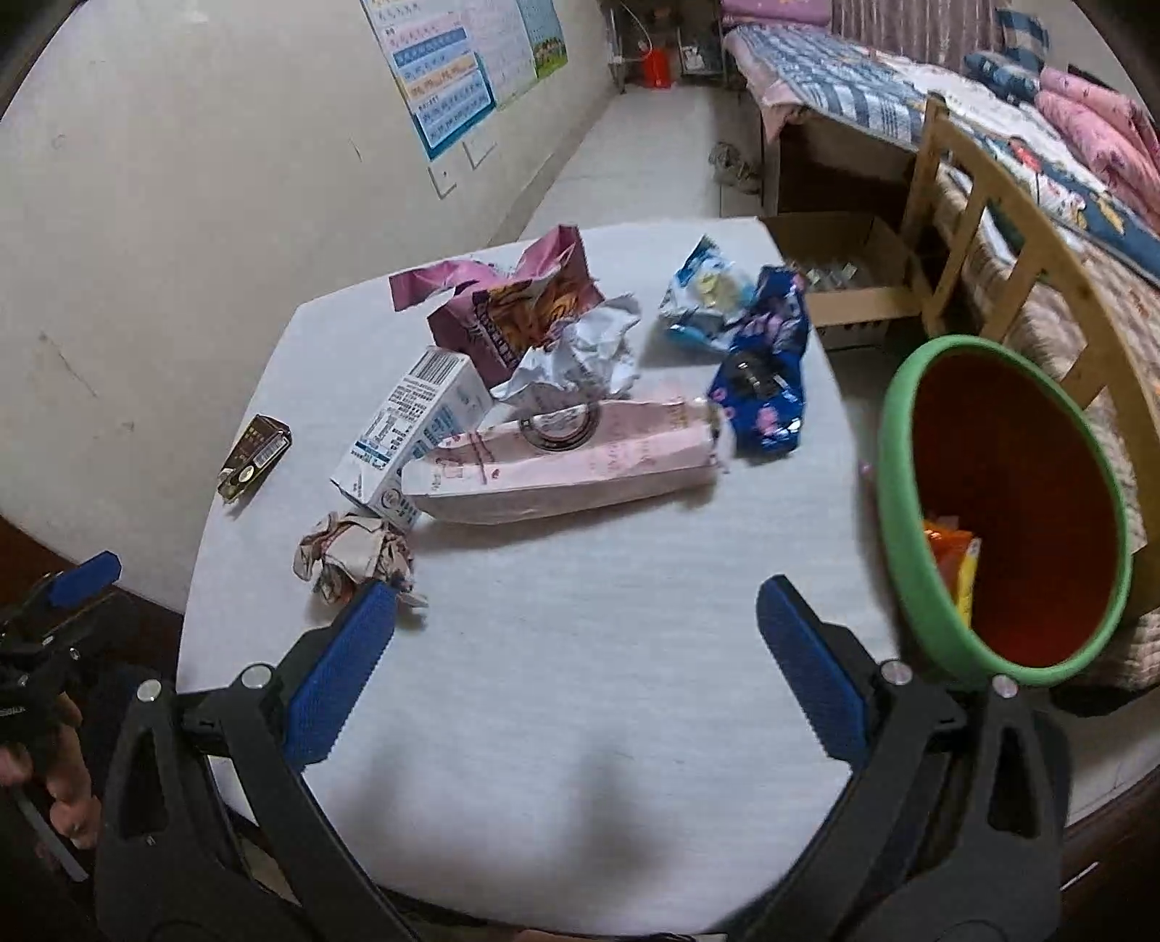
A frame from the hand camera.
1. Filling the blank in 'the crumpled wrapper @ (356, 551) is to the ___ of the blue wrapper @ (765, 370)', which word makes it false, left or right?
right
2. Counting sideways only, which of the crumpled wrapper @ (356, 551) or the pink packet @ (566, 464) sits farther from the left side of the frame?
the pink packet
3. Which way would a fan aimed from the blue wrapper @ (765, 370) at the pink packet @ (566, 464) push the air, left or right as seen by the camera?
left
